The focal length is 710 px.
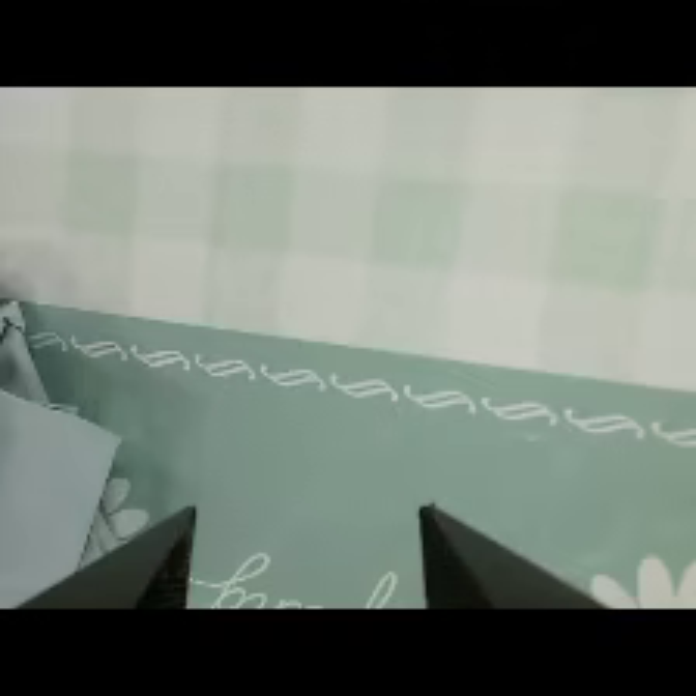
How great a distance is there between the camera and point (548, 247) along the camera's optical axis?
305 mm

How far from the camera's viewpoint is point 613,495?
311mm

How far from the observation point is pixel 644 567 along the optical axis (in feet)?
1.020

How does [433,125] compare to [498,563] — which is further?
[433,125]

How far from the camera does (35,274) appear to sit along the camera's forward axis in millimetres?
378

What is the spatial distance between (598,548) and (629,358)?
3.34 inches

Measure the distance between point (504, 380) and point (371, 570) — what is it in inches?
4.44

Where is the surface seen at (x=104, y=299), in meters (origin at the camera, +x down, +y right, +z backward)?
(-0.045, -0.103, -0.369)

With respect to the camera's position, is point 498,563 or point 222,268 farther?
point 222,268

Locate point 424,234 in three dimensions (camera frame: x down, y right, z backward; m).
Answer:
(-0.069, 0.055, -0.319)

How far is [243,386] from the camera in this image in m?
0.354

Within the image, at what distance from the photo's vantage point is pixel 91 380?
37.9cm

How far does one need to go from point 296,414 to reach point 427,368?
0.067 metres

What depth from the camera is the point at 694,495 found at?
30.2 cm

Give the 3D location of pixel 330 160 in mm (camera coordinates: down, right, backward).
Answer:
(-104, 13, -326)

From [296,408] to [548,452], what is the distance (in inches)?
4.63

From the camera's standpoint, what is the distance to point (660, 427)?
0.302 m

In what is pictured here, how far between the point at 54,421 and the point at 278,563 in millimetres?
135

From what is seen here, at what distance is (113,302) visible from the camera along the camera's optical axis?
1.207 ft

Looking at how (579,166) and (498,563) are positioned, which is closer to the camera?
(498,563)

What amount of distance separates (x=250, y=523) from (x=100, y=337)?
12.4cm
